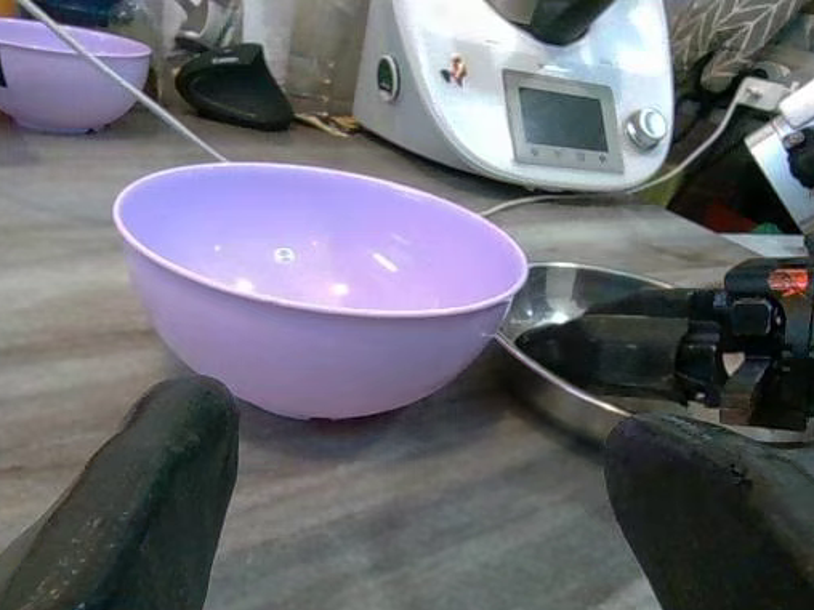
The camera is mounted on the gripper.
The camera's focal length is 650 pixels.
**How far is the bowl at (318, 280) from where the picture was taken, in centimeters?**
The bowl at (318, 280) has a depth from the camera of 29.0 cm.

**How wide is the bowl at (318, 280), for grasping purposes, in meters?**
From the image, the width of the bowl at (318, 280) is estimated at 0.115 m.

